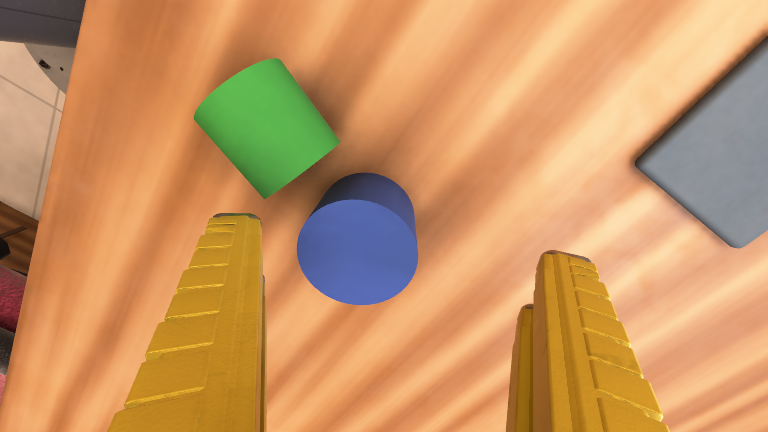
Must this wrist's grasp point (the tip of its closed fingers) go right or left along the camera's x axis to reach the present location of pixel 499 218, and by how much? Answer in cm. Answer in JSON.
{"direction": "right", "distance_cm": 6.5}

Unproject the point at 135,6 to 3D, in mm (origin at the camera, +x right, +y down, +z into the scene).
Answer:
(-123, -104, 152)

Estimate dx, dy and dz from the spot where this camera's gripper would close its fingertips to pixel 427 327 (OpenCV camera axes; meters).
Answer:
(0.026, 0.056, 0.080)

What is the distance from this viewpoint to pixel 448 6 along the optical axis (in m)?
0.14

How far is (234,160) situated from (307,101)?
0.04m

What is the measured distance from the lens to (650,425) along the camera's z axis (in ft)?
0.21

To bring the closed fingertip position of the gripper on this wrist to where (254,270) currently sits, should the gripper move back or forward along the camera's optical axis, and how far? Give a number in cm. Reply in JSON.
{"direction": "back", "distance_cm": 4.6}

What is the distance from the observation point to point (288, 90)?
5.21 inches

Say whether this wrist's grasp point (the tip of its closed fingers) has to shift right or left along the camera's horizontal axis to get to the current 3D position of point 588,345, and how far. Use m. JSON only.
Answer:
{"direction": "right", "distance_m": 0.049}

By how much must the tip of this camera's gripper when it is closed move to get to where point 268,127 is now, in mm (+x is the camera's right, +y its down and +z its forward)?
(-53, -63, -18)

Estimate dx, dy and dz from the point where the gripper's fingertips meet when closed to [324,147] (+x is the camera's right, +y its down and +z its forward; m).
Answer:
(-0.033, -0.057, -0.006)

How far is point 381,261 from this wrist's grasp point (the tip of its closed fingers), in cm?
1.0

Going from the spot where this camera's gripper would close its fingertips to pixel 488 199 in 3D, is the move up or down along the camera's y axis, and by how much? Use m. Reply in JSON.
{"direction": "up", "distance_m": 0.036}

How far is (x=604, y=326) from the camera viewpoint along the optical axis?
0.09 metres

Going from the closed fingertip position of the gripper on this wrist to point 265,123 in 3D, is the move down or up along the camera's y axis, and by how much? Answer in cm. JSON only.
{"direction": "up", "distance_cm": 6.4}

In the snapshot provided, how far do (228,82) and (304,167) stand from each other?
43 millimetres

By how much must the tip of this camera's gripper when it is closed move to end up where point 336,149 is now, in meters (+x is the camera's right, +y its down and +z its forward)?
(-0.033, -0.064, 0.031)

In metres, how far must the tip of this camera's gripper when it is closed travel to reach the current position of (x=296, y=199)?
0.08

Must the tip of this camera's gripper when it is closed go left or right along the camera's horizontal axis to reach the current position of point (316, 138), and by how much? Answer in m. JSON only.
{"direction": "left", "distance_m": 0.036}

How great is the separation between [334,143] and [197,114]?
58 mm
